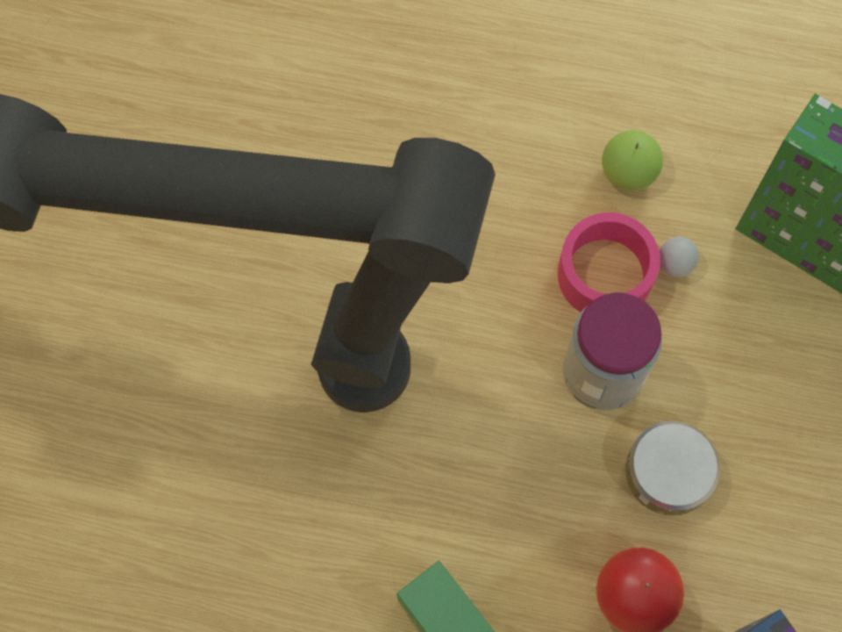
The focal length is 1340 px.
So how far away from us is the jar at (611, 350) in this picture? (in metres)
Answer:
It's about 1.18 meters away.
What is the distance between the camera and the ball at (679, 256)? (in metres)
Answer:
The depth is 1.31 meters.
please estimate depth for the can at (673, 468)
(in metres)
Answer:
Around 1.24 meters.
